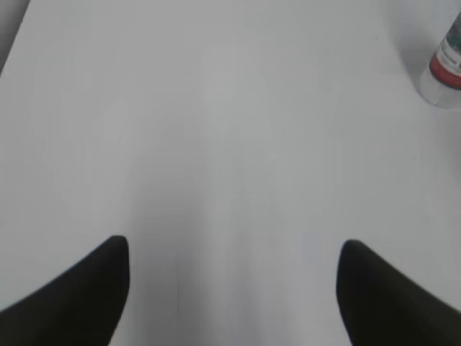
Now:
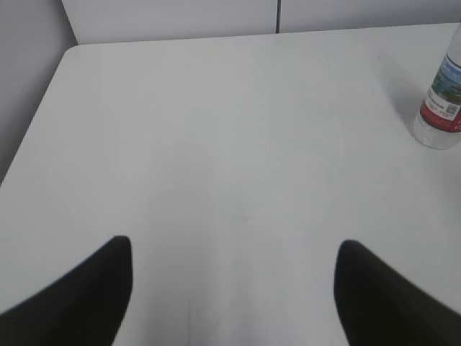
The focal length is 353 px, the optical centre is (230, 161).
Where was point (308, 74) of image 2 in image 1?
[310, 18]
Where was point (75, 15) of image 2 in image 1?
out of view
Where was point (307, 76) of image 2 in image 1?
[308, 21]
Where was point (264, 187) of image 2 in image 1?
[256, 145]
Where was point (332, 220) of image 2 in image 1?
[326, 183]
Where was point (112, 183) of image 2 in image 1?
[93, 137]
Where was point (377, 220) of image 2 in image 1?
[374, 184]
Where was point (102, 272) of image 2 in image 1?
on the gripper
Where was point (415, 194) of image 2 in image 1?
[416, 156]
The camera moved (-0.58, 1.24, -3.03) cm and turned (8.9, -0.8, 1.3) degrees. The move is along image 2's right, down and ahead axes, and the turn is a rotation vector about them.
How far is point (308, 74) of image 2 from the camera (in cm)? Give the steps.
Match in image 1: (310, 18)
Lens distortion: small
Without the rotation = (310, 18) rotated by (-8.9, 0.8, -1.3) degrees = (309, 76)
Parallax in y = 76 - 74 = 2 px, too small to triangulate
Depth by eye: about 58.8 cm
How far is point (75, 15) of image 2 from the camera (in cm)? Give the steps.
Match in image 1: out of view, so can't triangulate
Depth by eye: about 67.4 cm
